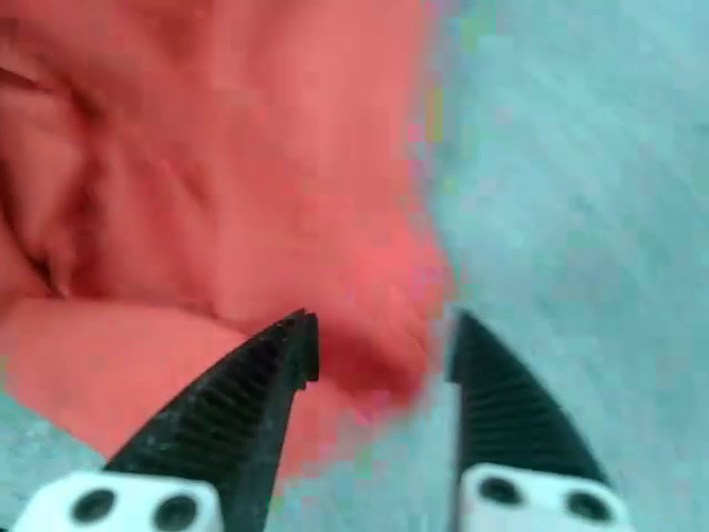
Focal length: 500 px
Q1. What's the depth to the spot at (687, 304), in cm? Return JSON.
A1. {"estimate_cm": 19.5}

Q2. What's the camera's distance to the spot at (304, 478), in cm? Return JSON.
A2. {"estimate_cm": 23.6}

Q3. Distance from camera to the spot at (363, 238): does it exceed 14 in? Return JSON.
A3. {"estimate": false}

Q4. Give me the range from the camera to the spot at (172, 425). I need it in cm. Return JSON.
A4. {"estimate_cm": 9.0}

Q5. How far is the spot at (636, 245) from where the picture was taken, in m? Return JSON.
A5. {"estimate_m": 0.185}

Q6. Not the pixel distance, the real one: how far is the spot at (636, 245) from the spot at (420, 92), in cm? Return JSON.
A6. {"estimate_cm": 9.8}

